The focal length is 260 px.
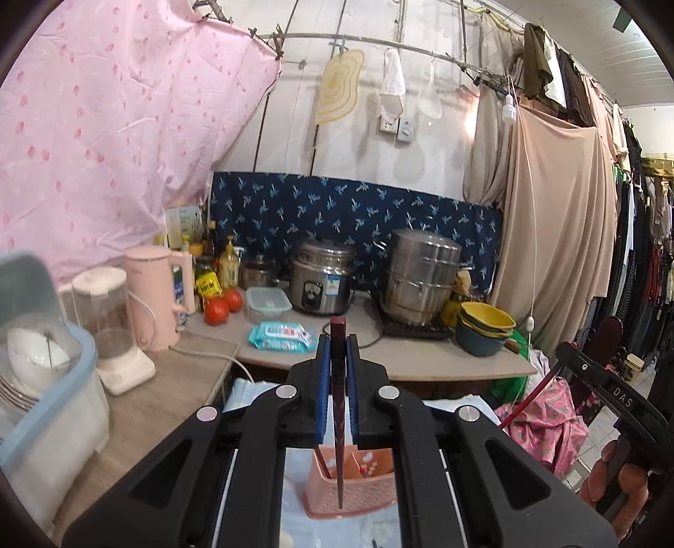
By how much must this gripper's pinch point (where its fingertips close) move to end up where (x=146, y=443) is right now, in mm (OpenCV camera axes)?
(-322, 252, 143)

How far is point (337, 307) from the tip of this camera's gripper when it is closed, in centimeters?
84.5

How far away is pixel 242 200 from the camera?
1.110m

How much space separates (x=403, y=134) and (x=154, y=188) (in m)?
1.109

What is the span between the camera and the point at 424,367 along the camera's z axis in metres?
0.731

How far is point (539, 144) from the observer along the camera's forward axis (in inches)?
35.03

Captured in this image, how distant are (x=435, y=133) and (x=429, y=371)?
1138 millimetres

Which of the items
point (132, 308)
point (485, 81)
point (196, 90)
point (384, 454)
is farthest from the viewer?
point (485, 81)

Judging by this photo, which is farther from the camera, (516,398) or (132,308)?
(516,398)

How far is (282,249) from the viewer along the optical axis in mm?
1198

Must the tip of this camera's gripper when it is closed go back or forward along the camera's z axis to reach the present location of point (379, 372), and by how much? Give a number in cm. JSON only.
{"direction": "back", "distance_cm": 3.6}

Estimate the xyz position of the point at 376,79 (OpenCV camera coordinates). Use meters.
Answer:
(0.201, -0.997, 1.049)

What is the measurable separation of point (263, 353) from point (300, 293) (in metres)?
0.302

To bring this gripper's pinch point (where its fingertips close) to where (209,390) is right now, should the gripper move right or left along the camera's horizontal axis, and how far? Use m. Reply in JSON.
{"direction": "left", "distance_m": 0.268}

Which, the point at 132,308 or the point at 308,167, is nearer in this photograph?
the point at 132,308

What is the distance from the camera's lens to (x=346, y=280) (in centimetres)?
95.9

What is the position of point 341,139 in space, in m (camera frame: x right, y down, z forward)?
(0.016, -0.650, 1.142)

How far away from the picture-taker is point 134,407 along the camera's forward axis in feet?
1.093

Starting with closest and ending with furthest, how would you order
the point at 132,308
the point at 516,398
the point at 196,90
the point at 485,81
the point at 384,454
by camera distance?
the point at 384,454 < the point at 132,308 < the point at 196,90 < the point at 516,398 < the point at 485,81

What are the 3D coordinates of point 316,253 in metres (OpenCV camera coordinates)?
(-0.074, -0.070, 0.904)

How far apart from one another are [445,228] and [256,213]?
0.895 m

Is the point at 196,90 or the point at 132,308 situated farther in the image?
the point at 196,90

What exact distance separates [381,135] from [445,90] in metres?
0.496

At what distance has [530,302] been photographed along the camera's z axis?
1.101 m

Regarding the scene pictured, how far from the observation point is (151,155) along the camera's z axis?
1.940 ft

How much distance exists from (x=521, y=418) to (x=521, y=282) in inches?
25.91

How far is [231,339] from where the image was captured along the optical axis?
700 millimetres
